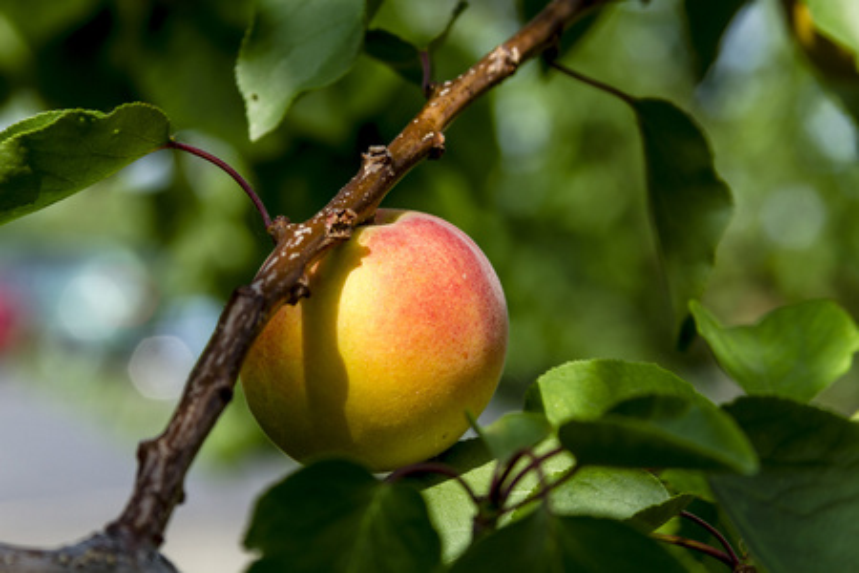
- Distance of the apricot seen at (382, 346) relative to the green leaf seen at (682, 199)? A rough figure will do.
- ~9 cm.
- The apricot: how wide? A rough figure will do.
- ~5 cm.
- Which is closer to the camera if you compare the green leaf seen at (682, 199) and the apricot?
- The apricot.
